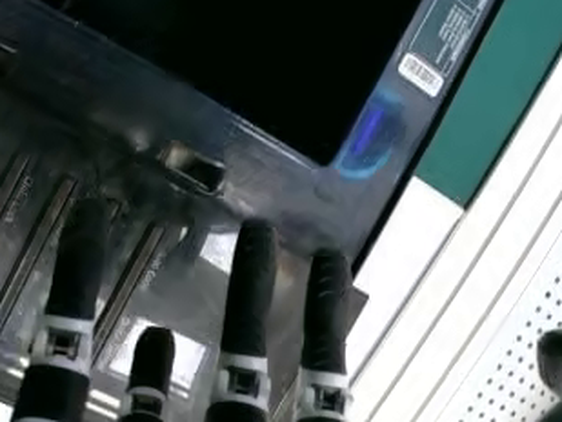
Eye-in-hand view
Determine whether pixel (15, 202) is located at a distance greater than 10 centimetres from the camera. Yes
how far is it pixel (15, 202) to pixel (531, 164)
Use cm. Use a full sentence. In the real scene, pixel (15, 202) and pixel (531, 164) are separated by 72.9 centimetres, point to point.
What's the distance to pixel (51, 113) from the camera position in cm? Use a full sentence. Pixel (51, 113) sits 23.9 centimetres from the camera.
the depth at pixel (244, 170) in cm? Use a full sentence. Pixel (244, 170) has a depth from the camera of 27.6 centimetres.
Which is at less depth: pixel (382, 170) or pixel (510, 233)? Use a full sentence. Between pixel (510, 233) and pixel (382, 170), the nearer to the camera turns out to be pixel (382, 170).
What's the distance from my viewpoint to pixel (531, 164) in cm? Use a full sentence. From where the picture was taken, pixel (531, 164) is about 82.6 centimetres away.
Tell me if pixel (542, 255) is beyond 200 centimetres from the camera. No
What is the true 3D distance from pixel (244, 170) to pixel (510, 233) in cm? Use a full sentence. A straight line from pixel (244, 170) to pixel (510, 233) would be 64.7 centimetres long.
